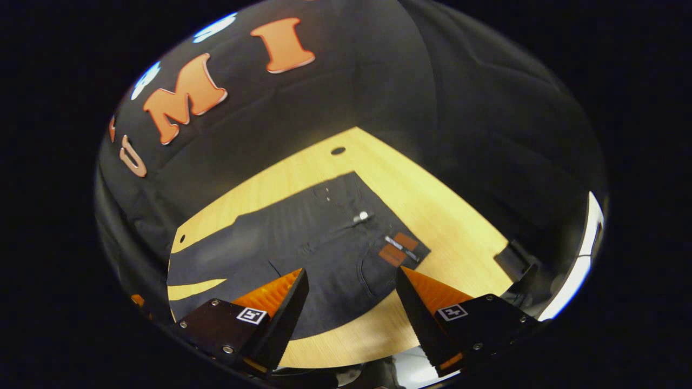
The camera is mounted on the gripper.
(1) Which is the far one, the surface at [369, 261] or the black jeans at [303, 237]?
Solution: That's the black jeans at [303, 237].
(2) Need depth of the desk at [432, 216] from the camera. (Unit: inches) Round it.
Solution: Roughly 13 inches from the viewpoint.
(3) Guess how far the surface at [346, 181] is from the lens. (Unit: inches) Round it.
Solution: Its depth is about 18 inches.
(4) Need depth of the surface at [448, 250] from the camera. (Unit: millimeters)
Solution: It's about 253 millimeters away.
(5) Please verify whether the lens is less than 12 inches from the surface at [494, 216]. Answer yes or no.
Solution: No.
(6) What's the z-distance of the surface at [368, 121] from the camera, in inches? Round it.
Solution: 28 inches, roughly.
